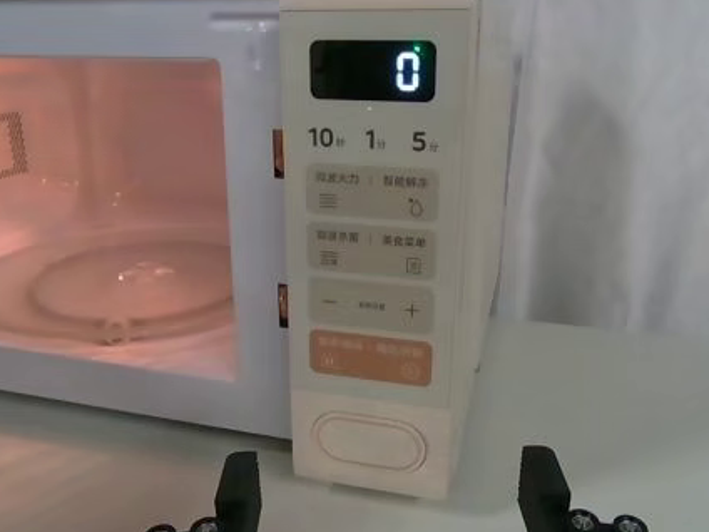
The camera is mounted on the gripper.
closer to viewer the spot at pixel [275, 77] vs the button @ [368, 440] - the spot at pixel [275, 77]
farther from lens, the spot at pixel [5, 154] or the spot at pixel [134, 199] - the spot at pixel [134, 199]
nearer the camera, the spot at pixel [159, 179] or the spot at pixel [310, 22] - the spot at pixel [310, 22]
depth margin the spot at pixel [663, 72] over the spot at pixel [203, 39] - 27.4 centimetres
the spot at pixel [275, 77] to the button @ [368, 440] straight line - 18.0 centimetres
